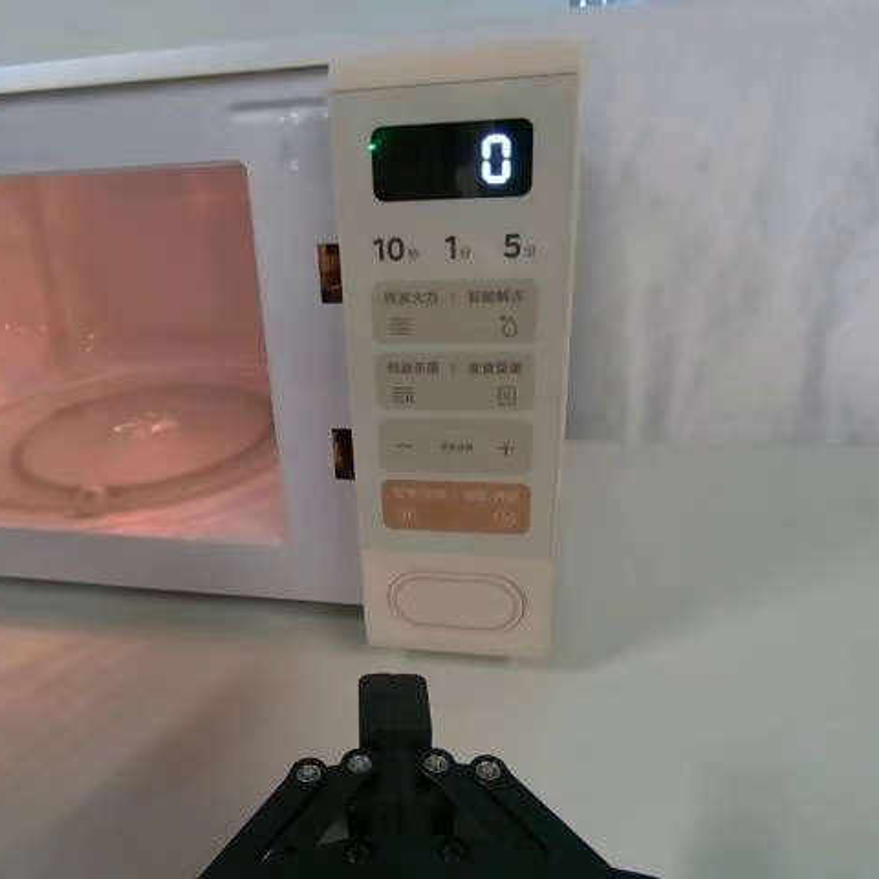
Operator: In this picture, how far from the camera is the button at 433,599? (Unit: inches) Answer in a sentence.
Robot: It's about 12.2 in away.
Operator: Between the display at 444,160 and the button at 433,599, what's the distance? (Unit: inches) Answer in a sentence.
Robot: It comes to 6.9 in.
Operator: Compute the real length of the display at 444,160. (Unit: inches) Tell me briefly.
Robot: Best guess, 2.0 in.
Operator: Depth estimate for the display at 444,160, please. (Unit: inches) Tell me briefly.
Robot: About 9.3 in.
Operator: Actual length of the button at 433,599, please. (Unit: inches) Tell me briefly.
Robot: Around 2.2 in long.
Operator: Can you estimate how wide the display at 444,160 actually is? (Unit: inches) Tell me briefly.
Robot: Best guess: 0.9 in.
